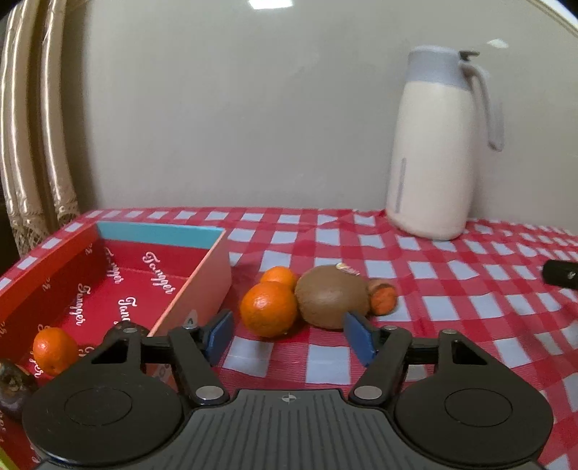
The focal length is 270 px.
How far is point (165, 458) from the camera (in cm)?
3.6
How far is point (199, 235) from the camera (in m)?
0.235
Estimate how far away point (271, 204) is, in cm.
48.0
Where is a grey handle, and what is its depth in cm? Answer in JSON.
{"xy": [492, 105], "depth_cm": 20.6}
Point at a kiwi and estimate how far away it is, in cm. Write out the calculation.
Pixel: (328, 293)
Edges: (298, 302), (367, 292)
Span in the image = √((367 − 298)² + (302 − 292)²) = 70 px
Physical span ≈ 5.2 cm
Depth = focal length × physical span ÷ span in the image = 270 × 5.2 ÷ 70 = 20.1 cm
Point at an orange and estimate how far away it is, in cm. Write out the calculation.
Pixel: (270, 304)
Edges: (252, 332), (286, 286)
Span in the image = √((286 − 252)² + (332 − 286)²) = 57 px
Physical span ≈ 4.1 cm
Depth = focal length × physical span ÷ span in the image = 270 × 4.1 ÷ 57 = 19.4 cm
